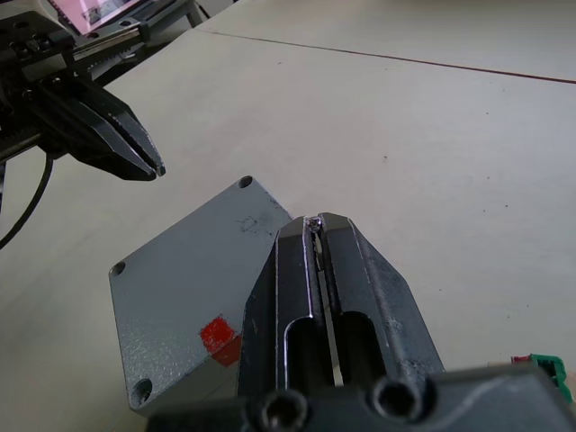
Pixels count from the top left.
The distance between the lens and the surface at x=562, y=70 is 215 millimeters.
The surface at x=562, y=70 and the surface at x=346, y=179 sit about 150 millimeters from each other.
The direct distance between the surface at x=292, y=277 and the surface at x=306, y=257 works out to 11 millimeters.
From the lens, the surface at x=292, y=277 is about 74 millimeters away.
The surface at x=547, y=262 lies at a distance from the surface at x=499, y=378 of about 123 millimeters.
